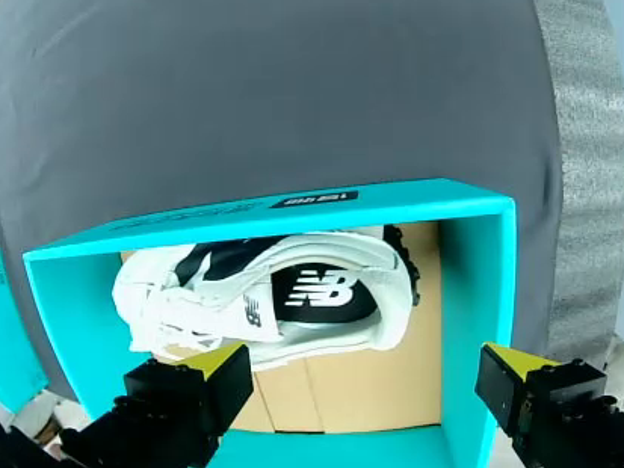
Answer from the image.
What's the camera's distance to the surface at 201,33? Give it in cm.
26.8 centimeters
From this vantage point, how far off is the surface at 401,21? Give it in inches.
9.4 inches
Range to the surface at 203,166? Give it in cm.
29.6 centimeters
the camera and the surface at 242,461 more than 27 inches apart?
no
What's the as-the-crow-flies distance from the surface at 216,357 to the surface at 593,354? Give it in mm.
455 millimeters
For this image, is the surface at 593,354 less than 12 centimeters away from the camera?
no
